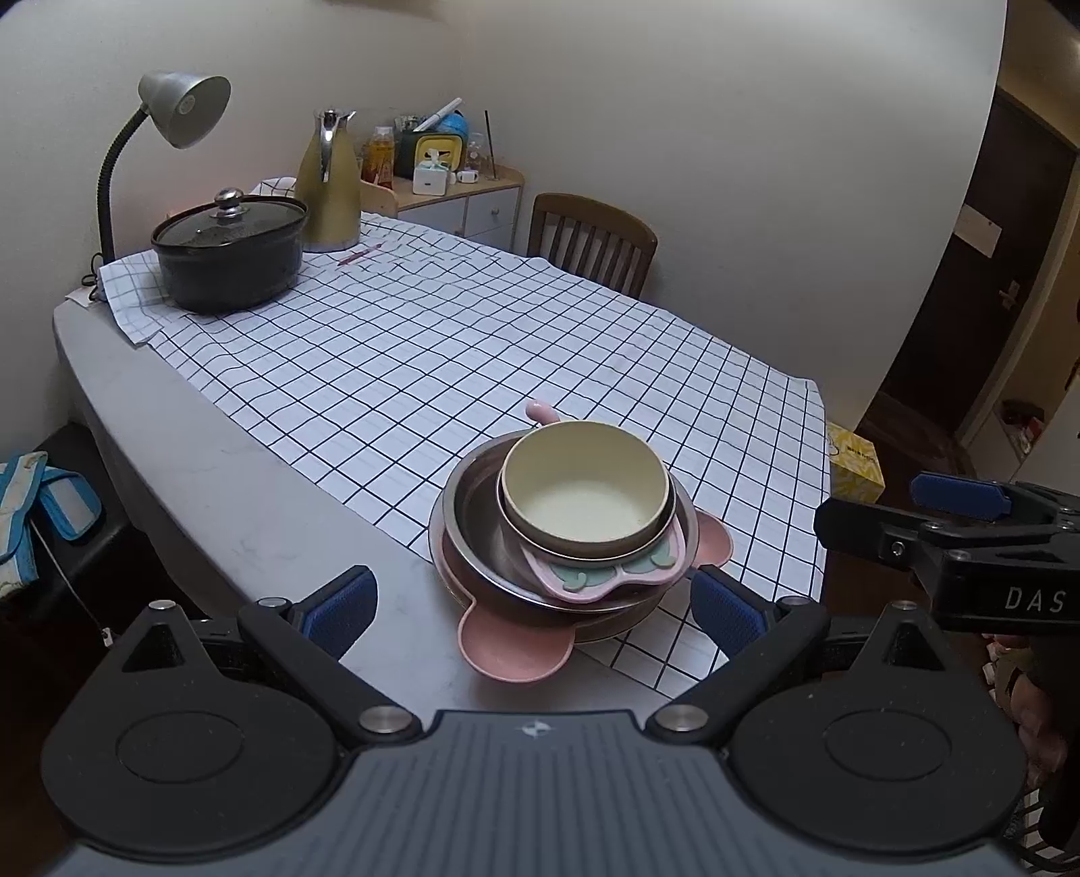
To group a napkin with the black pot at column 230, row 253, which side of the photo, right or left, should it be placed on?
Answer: Left
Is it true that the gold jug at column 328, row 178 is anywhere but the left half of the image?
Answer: No
